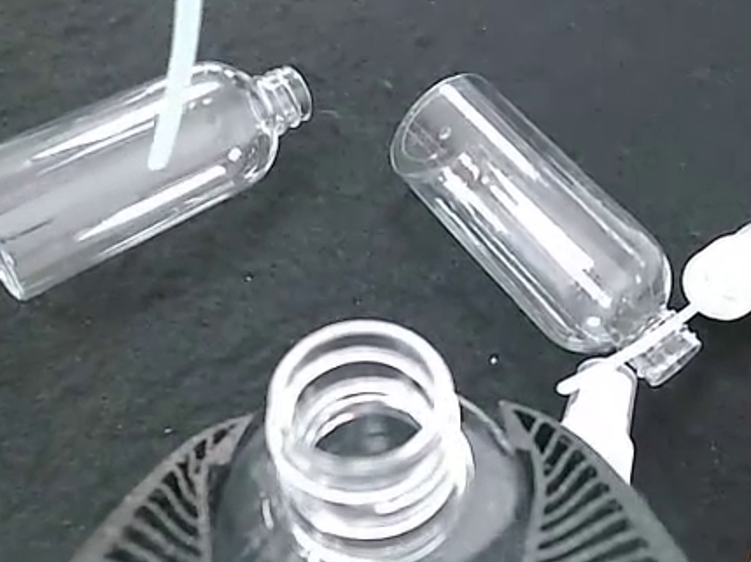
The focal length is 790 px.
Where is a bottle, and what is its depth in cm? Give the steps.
Location: (65, 196)
Edges: (107, 99), (170, 226)
Span in pixels = √((170 - 107)² + (226 - 99)²) = 142 px
Actual span ≈ 4.1 cm
Depth = focal length · actual span / span in pixels = 790 · 4.1 / 142 = 22.8 cm
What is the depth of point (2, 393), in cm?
21.6
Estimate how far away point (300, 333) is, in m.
0.234
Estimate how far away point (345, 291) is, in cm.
24.3
